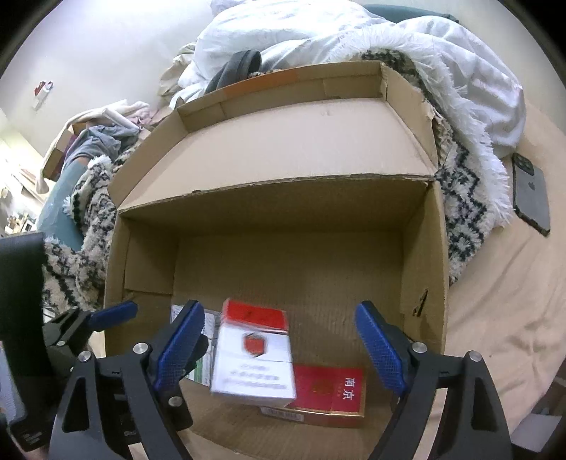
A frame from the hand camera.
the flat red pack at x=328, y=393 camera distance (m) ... 0.135
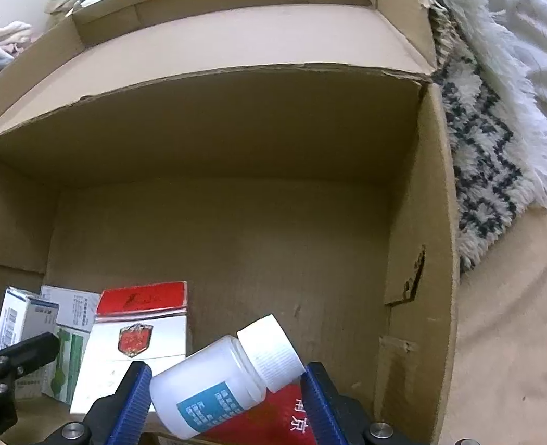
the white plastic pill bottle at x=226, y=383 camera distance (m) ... 0.099
